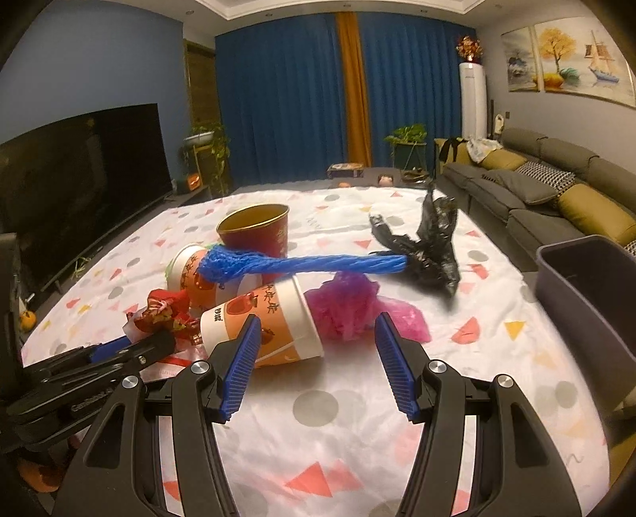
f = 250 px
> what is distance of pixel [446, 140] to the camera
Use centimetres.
Approximately 217.5 centimetres.
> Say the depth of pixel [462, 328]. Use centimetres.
Approximately 19.5 centimetres.
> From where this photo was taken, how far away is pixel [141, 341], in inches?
Approximately 5.2 inches.
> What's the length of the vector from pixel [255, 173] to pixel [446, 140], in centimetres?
Approximately 247.7 centimetres.
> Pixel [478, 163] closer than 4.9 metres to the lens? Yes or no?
Yes.
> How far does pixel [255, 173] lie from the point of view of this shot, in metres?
Approximately 3.203 metres.
